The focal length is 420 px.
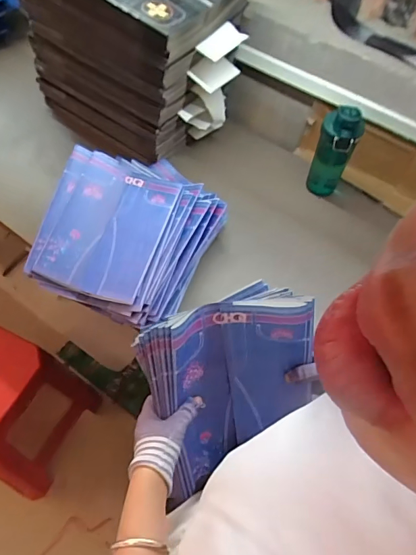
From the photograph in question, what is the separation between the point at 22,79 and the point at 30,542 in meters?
1.395

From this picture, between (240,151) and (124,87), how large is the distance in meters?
0.335

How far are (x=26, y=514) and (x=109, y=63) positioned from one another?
1.313 meters

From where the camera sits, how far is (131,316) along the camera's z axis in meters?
0.752

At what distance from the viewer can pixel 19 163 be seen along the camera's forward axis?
1.059 m

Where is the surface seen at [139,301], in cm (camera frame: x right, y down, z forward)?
(-12.5, 4.4, 75.5)

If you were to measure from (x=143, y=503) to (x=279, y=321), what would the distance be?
0.869 ft

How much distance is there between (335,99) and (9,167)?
2.636 ft

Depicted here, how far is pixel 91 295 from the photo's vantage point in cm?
77.0

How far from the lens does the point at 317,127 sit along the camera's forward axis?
1041 millimetres

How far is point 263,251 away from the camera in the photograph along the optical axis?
883 mm

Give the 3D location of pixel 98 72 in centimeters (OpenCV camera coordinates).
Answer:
(-24.7, -46.3, 93.9)

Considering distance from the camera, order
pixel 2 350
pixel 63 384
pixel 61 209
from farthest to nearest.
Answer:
pixel 63 384, pixel 2 350, pixel 61 209

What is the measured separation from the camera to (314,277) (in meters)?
0.845

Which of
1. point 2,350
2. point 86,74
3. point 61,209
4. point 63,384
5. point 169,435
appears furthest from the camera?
point 63,384

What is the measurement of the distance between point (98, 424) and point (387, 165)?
1210 millimetres

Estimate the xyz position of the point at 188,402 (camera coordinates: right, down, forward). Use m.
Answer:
(-0.026, 0.162, 0.541)

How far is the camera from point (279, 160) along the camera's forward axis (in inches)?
42.84

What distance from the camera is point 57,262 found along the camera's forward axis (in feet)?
2.518

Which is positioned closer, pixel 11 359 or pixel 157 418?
pixel 157 418

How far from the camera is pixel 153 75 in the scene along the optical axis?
835mm

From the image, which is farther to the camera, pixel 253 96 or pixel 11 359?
pixel 253 96

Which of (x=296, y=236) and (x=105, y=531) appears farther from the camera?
(x=105, y=531)
